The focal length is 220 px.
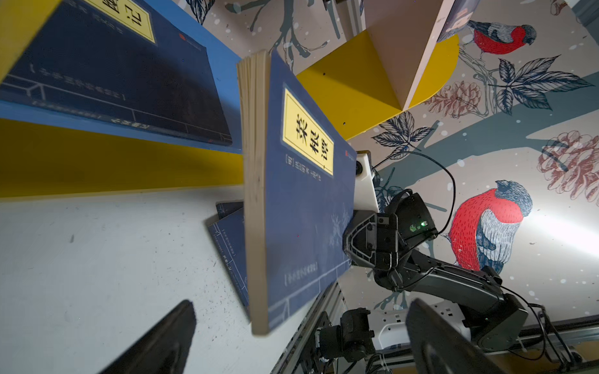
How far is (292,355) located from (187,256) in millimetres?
311

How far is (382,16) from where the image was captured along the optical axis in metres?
0.352

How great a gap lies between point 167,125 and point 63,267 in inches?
6.71

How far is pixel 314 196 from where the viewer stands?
0.525ft

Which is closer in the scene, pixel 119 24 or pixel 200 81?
pixel 119 24

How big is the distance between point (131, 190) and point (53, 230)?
0.271ft

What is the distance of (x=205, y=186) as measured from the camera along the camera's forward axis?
1.349 ft

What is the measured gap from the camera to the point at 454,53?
43.1 centimetres

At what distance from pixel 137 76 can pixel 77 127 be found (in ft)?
0.201

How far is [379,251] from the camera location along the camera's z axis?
0.277m

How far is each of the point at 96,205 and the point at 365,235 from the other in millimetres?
321

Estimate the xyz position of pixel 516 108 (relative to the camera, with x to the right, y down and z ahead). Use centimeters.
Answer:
(64.4, -21.7, 63.8)

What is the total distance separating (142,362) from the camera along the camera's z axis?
0.213ft

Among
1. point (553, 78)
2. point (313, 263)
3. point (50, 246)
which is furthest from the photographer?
point (553, 78)

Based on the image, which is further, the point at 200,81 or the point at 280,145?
the point at 200,81

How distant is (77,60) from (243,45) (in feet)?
1.947

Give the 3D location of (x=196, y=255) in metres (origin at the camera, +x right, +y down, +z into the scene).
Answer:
(-0.165, 0.102, 0.352)

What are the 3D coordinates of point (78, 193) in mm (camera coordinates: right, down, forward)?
(-240, 6, 237)

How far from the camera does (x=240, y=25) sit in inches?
22.96

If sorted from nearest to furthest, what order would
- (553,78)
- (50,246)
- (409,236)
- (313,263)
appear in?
(313,263) → (50,246) → (409,236) → (553,78)

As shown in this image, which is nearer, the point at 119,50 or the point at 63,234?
the point at 119,50

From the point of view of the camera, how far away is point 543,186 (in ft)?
2.027

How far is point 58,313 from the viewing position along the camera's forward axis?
0.201 meters
